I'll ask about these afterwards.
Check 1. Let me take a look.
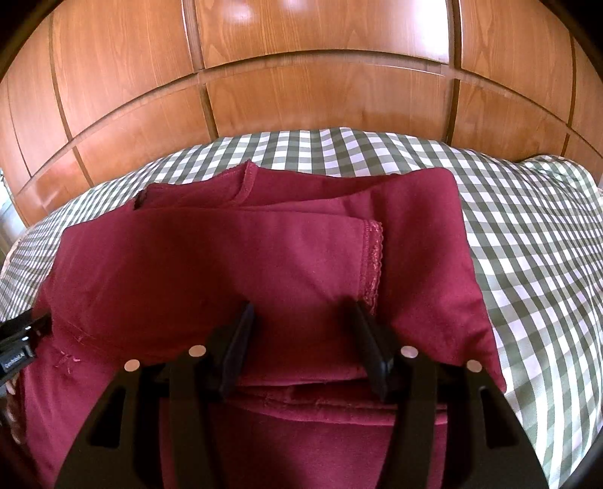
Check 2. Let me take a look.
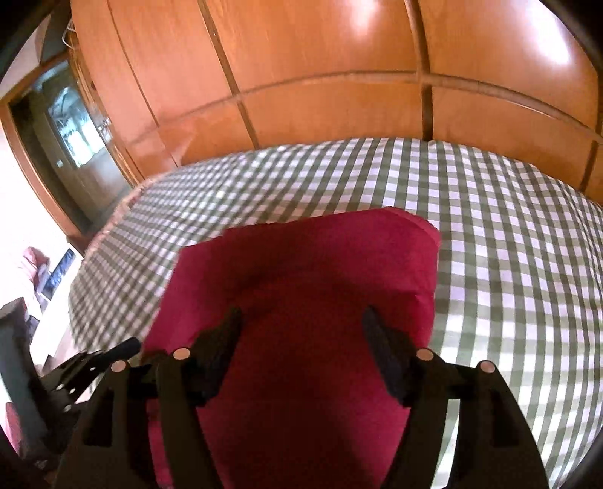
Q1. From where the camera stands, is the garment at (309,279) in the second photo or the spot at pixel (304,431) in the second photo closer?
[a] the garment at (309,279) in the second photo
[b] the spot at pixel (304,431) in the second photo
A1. b

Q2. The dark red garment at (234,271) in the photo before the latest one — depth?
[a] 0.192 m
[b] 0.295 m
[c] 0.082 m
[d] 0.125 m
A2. d

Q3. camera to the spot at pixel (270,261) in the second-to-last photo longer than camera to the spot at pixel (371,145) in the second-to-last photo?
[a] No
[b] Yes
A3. a

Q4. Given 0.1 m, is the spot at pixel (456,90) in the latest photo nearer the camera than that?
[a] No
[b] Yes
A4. a

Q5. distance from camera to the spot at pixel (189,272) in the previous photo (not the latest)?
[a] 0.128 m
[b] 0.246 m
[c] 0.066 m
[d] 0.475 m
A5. a

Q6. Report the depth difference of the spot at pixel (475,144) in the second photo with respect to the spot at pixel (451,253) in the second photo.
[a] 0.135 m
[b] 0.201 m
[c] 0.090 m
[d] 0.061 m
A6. c

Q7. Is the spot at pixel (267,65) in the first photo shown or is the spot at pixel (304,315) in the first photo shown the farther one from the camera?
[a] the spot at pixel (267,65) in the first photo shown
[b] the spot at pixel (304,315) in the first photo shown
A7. a

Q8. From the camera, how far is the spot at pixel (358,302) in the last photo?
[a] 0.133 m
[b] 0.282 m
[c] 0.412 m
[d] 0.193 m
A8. a

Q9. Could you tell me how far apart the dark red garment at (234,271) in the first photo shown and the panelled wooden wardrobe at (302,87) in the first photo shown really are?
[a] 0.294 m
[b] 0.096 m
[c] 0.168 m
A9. a

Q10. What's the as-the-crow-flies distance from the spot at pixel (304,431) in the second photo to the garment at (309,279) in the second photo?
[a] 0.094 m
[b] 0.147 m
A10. a

